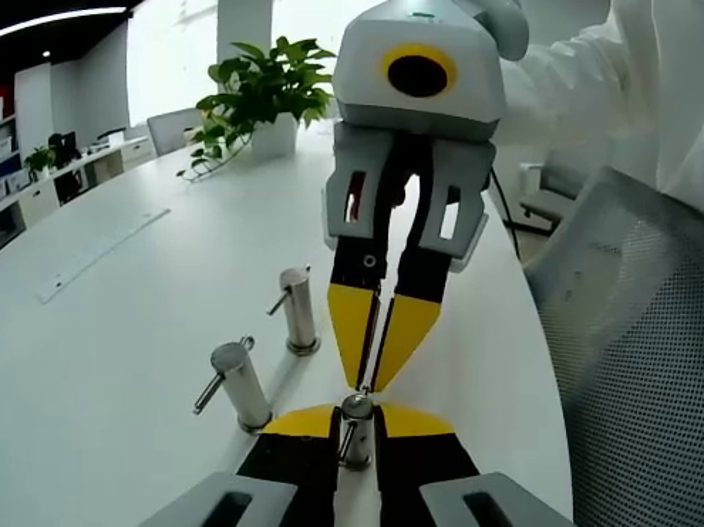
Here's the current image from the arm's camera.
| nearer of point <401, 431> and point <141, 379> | point <401, 431> |
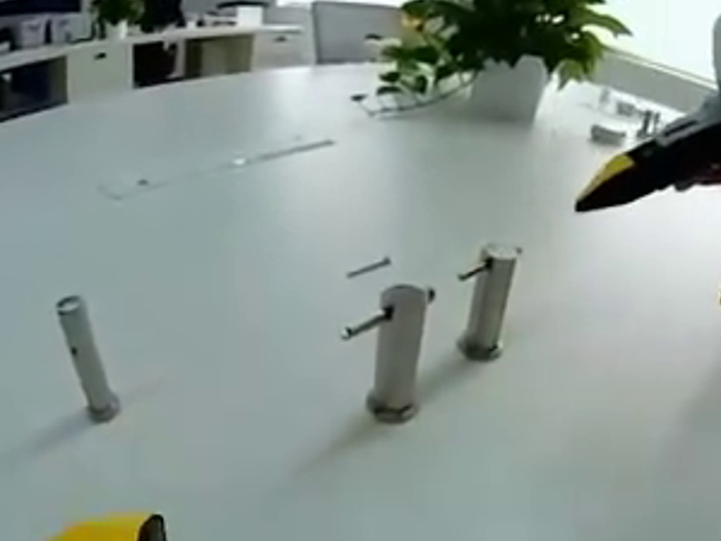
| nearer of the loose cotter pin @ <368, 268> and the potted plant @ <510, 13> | the loose cotter pin |
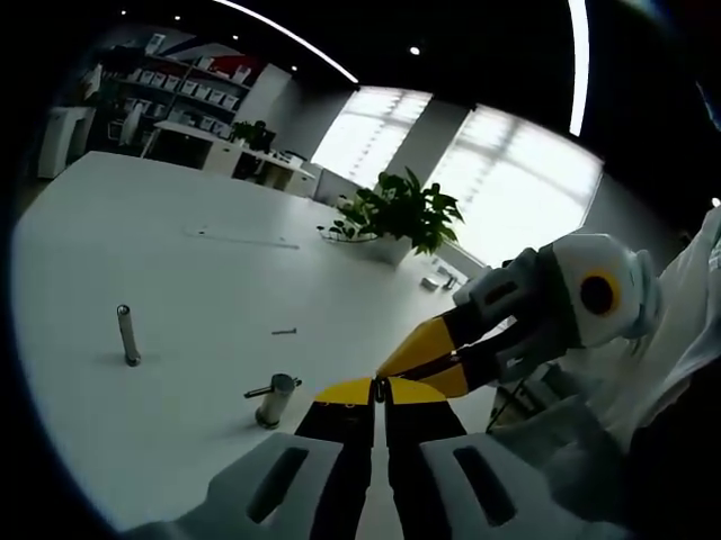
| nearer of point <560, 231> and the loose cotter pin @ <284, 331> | the loose cotter pin @ <284, 331> |
